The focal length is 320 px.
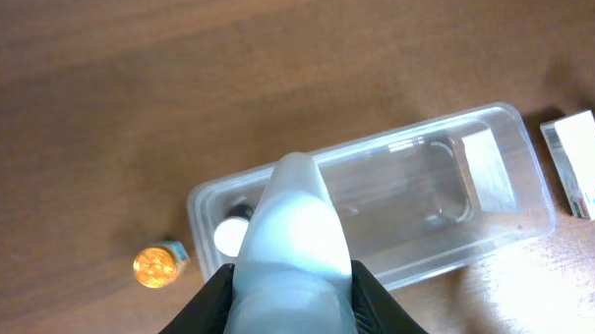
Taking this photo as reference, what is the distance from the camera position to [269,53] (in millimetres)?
402

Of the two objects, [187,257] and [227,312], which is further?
[187,257]

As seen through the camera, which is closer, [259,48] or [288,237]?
[288,237]

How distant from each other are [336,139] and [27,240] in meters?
0.376

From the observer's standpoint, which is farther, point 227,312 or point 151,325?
point 151,325

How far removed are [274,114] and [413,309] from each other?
286mm

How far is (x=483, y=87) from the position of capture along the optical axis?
41.5cm

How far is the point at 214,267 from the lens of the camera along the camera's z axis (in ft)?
0.905

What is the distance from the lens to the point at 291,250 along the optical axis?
3.06 inches

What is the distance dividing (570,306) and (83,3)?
717mm

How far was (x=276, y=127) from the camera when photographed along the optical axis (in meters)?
0.390

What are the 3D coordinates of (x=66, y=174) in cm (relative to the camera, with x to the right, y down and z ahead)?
(-27.0, 0.9, 36.8)

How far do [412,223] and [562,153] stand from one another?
0.198 m

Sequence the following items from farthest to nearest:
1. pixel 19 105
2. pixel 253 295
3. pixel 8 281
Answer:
pixel 19 105 > pixel 8 281 > pixel 253 295

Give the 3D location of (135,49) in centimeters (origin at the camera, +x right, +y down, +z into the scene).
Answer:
(-20.4, -14.7, 39.5)

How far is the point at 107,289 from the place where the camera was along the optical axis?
356 millimetres

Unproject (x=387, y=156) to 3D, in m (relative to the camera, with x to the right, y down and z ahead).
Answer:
(0.111, -0.013, 0.395)

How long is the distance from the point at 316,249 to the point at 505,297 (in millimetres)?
417

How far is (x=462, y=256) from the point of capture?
29.5cm

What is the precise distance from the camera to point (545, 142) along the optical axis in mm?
409

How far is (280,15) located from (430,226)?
0.326 metres

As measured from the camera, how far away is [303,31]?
0.409 metres

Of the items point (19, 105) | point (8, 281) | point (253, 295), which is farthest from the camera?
point (19, 105)
